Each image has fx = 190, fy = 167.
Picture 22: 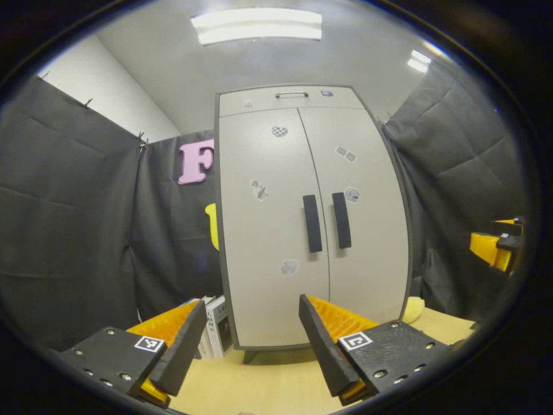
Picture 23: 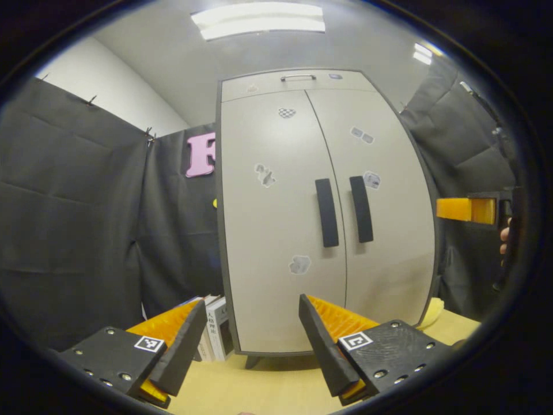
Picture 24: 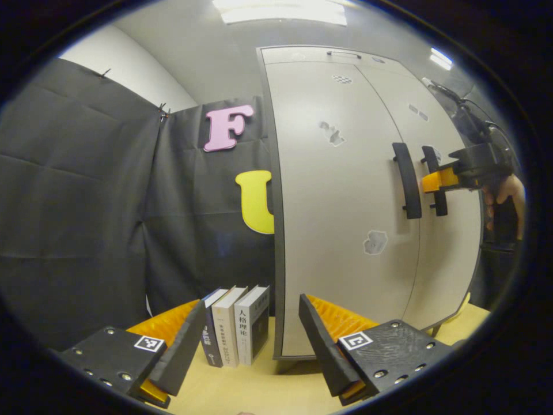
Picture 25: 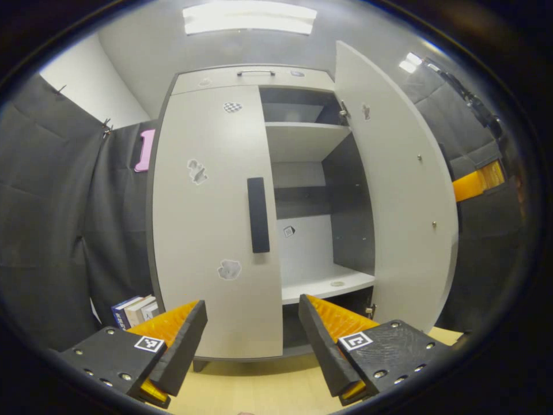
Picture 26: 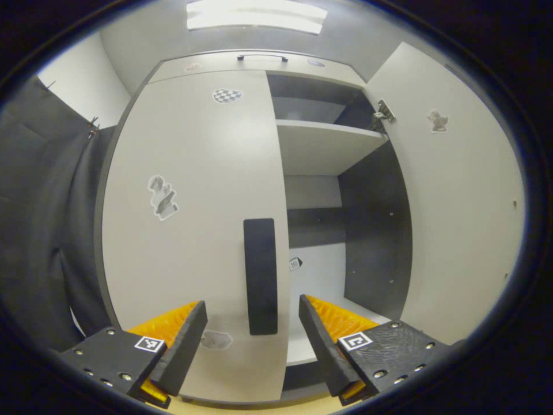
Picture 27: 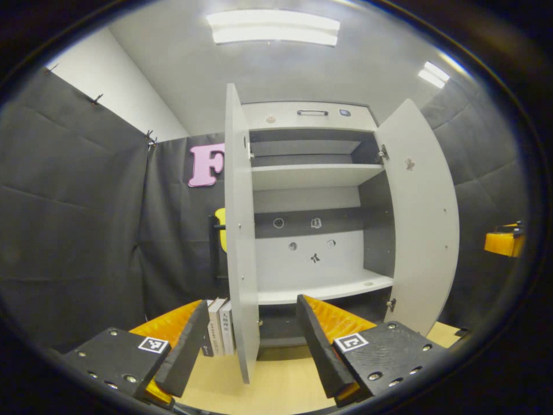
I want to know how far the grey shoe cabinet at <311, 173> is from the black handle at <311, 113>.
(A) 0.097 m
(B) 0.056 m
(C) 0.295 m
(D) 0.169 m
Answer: (B) 0.056 m
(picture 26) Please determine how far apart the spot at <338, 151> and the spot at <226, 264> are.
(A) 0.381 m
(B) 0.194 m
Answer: (A) 0.381 m
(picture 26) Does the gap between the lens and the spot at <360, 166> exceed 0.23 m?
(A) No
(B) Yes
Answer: (B) Yes
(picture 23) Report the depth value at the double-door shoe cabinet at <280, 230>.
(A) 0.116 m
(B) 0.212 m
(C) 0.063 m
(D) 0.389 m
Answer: (D) 0.389 m
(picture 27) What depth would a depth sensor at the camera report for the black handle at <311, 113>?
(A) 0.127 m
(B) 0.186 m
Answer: (A) 0.127 m
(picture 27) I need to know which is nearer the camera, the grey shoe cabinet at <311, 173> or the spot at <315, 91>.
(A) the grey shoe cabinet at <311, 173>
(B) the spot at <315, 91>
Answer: (A) the grey shoe cabinet at <311, 173>
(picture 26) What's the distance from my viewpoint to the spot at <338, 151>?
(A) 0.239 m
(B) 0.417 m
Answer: (B) 0.417 m
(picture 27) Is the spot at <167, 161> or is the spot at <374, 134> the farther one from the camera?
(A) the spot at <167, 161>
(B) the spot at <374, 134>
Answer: (A) the spot at <167, 161>
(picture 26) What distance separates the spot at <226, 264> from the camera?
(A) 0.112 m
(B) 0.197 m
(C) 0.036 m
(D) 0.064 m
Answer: (B) 0.197 m
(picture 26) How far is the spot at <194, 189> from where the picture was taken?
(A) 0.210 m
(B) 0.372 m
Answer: (A) 0.210 m
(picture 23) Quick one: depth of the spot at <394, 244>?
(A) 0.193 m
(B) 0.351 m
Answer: (B) 0.351 m
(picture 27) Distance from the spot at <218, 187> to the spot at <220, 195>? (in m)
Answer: 0.013 m.
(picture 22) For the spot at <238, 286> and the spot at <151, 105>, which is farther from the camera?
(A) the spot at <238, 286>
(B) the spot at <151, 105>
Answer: (B) the spot at <151, 105>
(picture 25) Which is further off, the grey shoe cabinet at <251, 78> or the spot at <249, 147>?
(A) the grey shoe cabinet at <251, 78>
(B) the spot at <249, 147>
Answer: (A) the grey shoe cabinet at <251, 78>
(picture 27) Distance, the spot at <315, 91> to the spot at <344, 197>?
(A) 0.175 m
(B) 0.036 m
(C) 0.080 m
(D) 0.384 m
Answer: (D) 0.384 m
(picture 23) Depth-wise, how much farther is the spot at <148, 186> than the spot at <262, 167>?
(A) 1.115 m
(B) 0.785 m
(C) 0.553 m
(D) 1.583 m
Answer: (C) 0.553 m
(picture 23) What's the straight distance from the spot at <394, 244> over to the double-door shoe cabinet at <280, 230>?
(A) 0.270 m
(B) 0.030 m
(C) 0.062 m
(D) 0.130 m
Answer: (A) 0.270 m
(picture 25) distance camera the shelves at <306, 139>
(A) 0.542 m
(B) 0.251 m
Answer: (A) 0.542 m
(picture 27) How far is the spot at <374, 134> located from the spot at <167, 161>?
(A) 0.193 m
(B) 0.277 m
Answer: (B) 0.277 m
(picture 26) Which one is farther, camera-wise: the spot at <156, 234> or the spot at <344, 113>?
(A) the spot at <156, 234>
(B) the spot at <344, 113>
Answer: (B) the spot at <344, 113>
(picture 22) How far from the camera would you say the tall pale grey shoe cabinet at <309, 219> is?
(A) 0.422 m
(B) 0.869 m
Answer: (A) 0.422 m
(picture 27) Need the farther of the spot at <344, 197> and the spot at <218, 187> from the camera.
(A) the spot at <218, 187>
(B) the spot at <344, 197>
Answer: (A) the spot at <218, 187>
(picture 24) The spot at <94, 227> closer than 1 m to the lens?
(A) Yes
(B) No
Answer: (A) Yes
